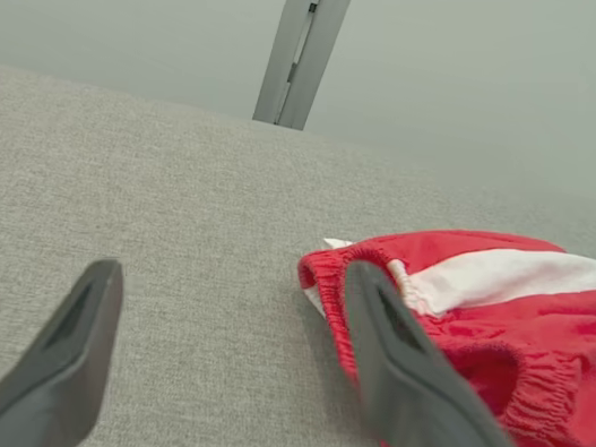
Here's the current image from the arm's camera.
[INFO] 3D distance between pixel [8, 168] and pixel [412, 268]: 21.4 cm
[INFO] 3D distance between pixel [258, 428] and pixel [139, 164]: 18.3 cm
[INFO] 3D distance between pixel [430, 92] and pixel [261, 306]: 62.1 cm
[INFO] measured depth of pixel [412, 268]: 25.8 cm
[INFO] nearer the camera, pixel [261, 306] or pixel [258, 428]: pixel [258, 428]
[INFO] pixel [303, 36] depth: 72.9 cm
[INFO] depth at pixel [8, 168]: 27.8 cm
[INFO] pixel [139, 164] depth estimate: 32.2 cm
